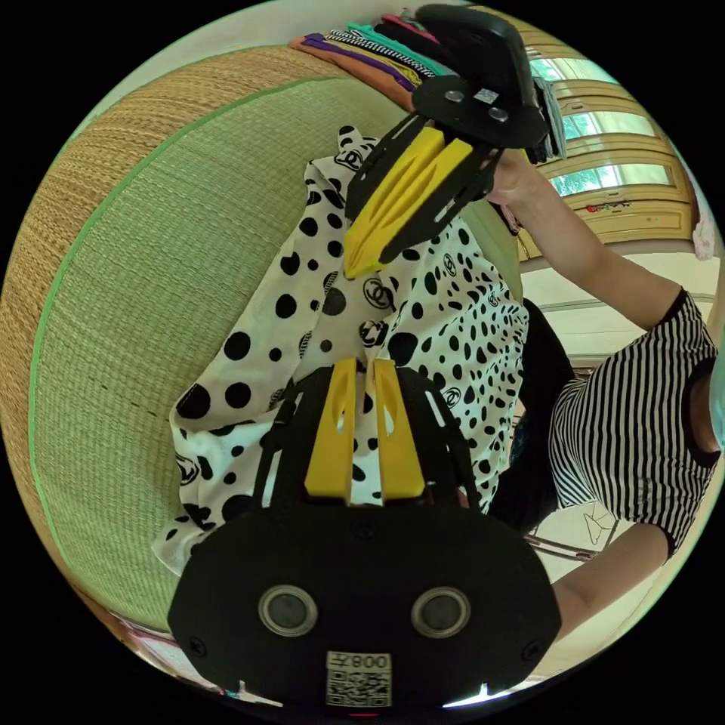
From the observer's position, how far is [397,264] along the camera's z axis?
0.23 metres

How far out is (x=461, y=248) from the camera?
1.078 ft

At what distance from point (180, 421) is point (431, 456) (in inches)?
6.27

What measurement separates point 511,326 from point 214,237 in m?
0.59

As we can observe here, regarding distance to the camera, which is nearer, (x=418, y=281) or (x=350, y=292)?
(x=350, y=292)

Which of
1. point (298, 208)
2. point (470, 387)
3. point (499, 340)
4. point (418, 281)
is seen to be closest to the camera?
point (298, 208)

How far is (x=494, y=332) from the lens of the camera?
1.319 ft

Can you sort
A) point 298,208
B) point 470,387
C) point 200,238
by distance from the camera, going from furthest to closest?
point 470,387 > point 298,208 > point 200,238

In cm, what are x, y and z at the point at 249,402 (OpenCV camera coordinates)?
(-8.9, 2.6, 14.6)

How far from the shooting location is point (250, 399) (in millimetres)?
146

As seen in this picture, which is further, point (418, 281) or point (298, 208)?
point (418, 281)

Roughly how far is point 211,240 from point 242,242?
2.7 centimetres

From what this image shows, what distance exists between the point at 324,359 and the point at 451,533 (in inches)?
6.47

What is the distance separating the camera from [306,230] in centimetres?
16.8

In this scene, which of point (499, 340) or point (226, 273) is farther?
point (499, 340)

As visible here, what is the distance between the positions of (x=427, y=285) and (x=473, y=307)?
0.14 meters

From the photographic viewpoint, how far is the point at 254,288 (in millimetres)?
151

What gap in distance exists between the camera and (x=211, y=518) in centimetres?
10.4

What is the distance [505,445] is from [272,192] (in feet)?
1.98

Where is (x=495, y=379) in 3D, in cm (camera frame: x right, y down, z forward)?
(27.2, 2.2, 39.7)

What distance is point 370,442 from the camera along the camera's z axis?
20.1 centimetres

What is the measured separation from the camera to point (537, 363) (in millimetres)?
554

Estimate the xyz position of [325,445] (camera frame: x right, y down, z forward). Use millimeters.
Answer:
(-15, 28, 76)
